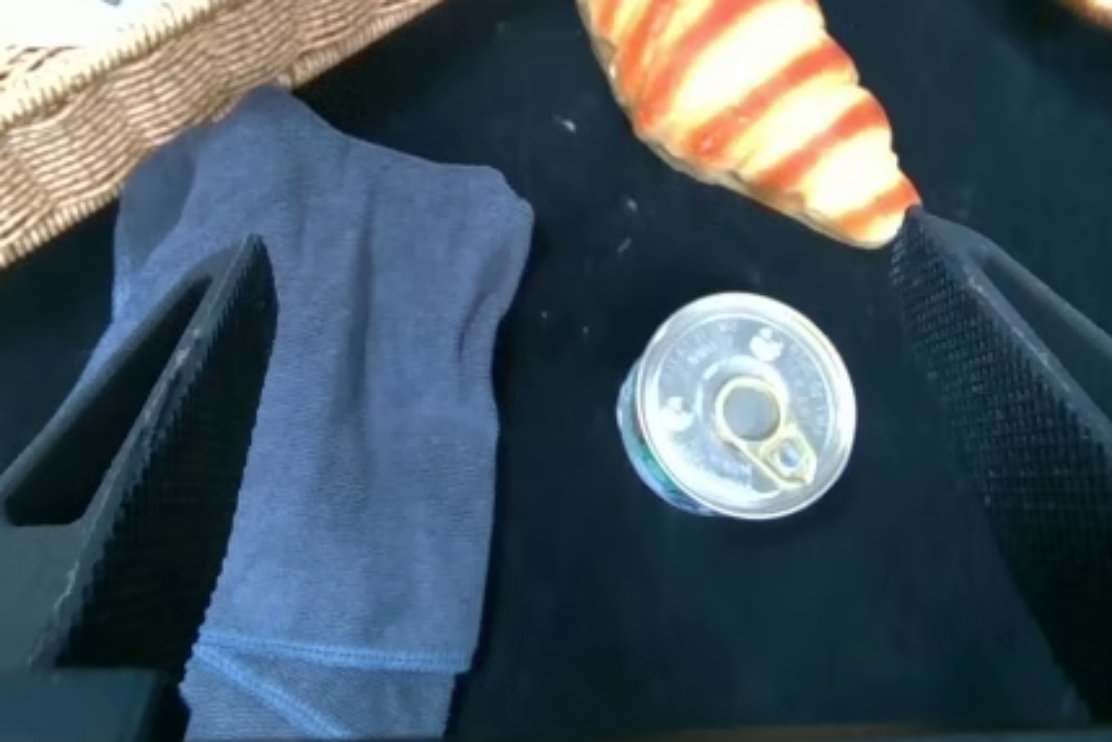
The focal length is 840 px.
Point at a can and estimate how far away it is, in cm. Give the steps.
Position in the image: (734, 398)
Edge pixels: (736, 294), (736, 517)
Apparent size = 517 − 294 = 223 px
True size ≈ 6.6 cm
Distance = focal length × true size ÷ apparent size = 840 × 6.6 ÷ 223 = 24.9 cm
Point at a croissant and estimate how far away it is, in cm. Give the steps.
Position in the image: (747, 102)
Edge pixels: (650, 145), (829, 34)
Apparent size = √((829 − 650)² + (145 − 34)²) = 211 px
True size ≈ 7.3 cm
Distance = focal length × true size ÷ apparent size = 840 × 7.3 ÷ 211 = 29.1 cm
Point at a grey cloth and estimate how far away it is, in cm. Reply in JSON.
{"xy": [333, 655], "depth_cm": 23.2}
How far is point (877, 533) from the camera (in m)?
0.272
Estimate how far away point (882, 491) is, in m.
0.277
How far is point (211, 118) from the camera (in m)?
0.279
